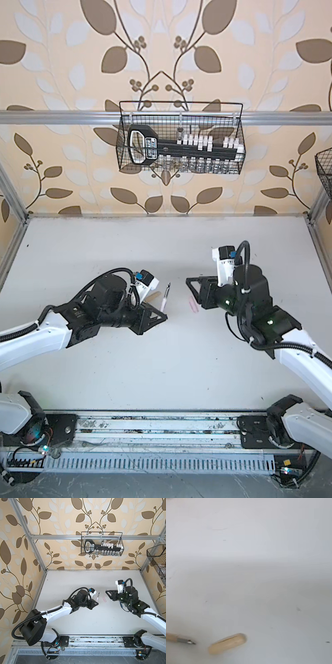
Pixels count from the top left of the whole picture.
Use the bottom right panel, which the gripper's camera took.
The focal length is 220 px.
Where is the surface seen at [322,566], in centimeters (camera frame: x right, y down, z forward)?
(10.0, -1.9, 36.5)

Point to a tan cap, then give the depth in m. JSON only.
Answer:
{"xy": [226, 644], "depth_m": 0.340}

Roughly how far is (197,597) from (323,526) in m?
0.24

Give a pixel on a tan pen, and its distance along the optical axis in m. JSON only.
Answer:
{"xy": [170, 638], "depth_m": 0.383}

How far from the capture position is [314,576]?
1.185ft

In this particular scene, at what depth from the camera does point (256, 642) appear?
0.34 metres

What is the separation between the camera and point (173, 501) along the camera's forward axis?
653 millimetres

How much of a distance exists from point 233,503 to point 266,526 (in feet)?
0.42

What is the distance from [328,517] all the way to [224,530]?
19.4cm

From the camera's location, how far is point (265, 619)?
351 millimetres

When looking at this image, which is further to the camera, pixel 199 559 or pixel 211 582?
pixel 199 559

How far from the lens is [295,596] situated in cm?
35.3

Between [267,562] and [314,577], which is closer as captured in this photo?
[314,577]

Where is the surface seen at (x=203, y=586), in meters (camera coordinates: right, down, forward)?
(-0.089, 0.010, 0.430)

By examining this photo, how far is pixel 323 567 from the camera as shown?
0.36 m

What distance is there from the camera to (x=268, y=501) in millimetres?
483

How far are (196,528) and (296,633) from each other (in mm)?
335

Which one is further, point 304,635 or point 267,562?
point 267,562

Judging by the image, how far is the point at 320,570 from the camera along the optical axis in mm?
363
